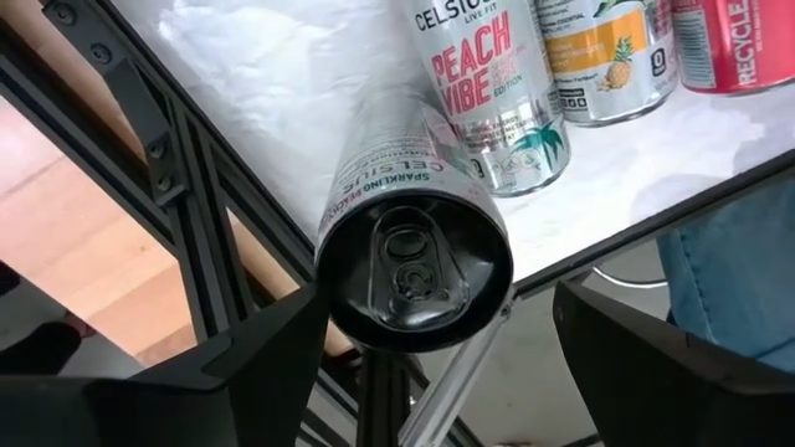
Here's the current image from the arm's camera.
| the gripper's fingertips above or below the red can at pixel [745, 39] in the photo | below |
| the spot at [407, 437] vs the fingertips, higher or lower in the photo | lower |
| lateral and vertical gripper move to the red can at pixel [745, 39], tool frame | 14.6 cm right / 7.4 cm up |
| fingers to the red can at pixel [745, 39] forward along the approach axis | 10.4 cm |
